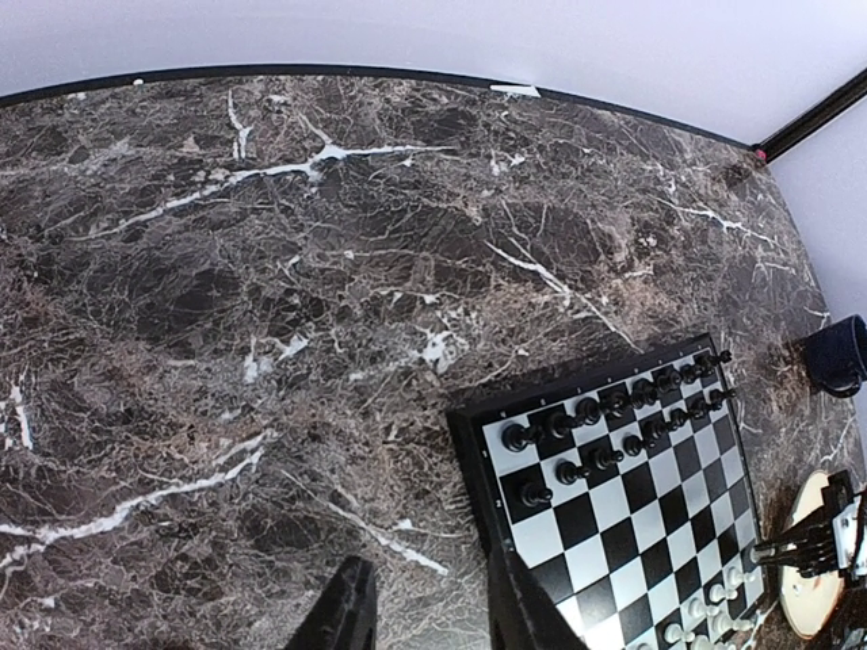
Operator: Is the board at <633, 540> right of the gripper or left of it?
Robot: Right
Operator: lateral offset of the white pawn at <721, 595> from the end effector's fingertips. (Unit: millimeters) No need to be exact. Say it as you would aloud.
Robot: Two hundred forty-eight millimetres to the right
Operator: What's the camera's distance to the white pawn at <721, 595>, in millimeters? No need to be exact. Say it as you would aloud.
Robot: Two hundred eighty-eight millimetres
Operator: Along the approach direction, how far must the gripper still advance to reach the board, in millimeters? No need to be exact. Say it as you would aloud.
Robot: One hundred thirty-seven millimetres
